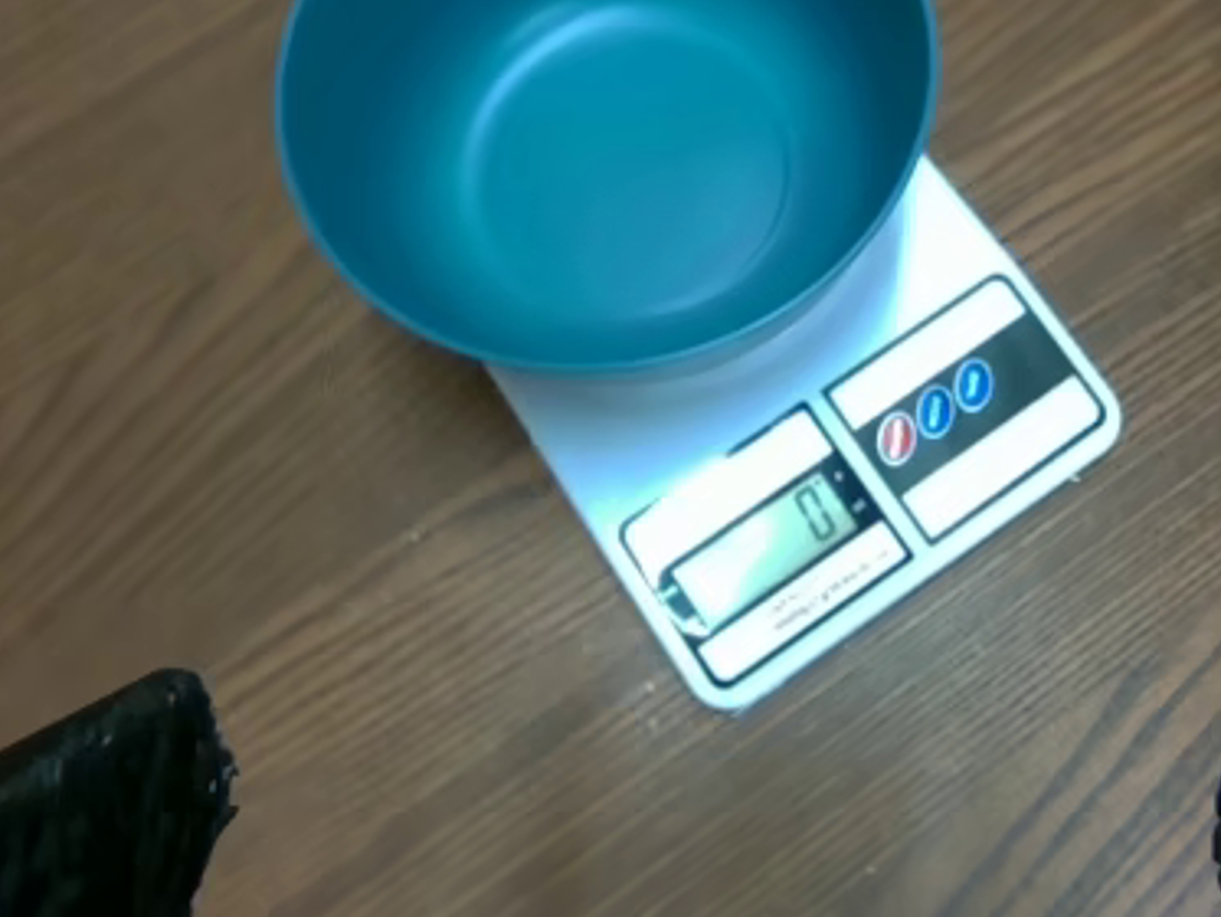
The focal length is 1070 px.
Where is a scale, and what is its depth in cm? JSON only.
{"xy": [787, 479], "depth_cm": 31.2}
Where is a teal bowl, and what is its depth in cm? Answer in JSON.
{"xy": [603, 96], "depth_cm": 33.4}
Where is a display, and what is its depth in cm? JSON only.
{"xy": [744, 564], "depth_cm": 30.7}
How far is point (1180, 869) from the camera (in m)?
0.29
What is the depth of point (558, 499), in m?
0.33
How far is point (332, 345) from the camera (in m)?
0.35
